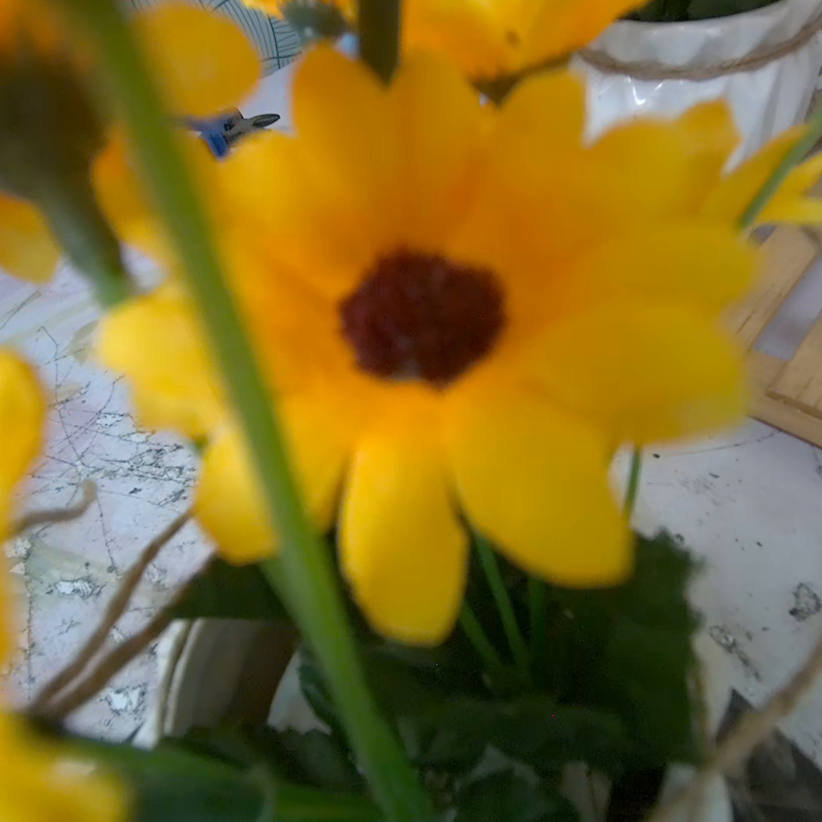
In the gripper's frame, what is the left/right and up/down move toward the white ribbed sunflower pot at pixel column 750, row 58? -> right by 0.098m, up by 0.110m
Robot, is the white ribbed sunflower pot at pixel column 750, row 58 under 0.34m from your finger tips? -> yes
